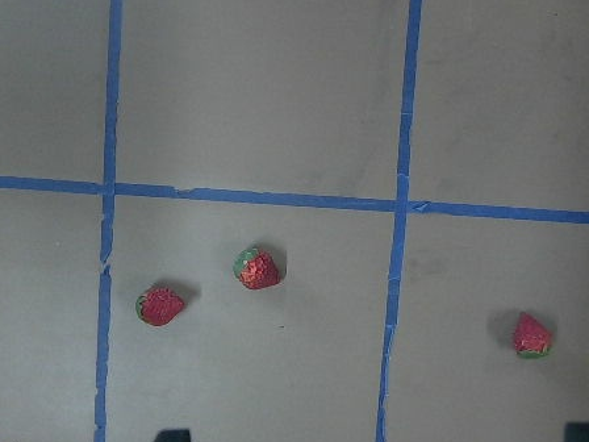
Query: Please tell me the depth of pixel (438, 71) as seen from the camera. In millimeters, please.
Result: Approx. 492 mm.
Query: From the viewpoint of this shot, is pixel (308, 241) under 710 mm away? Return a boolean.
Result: True
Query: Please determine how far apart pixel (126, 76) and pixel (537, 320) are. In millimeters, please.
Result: Approx. 396 mm.
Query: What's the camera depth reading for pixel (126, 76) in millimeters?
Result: Approx. 506 mm.
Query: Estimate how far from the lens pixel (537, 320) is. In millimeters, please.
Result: Approx. 505 mm.
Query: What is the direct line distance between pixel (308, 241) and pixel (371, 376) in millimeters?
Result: Approx. 128 mm.
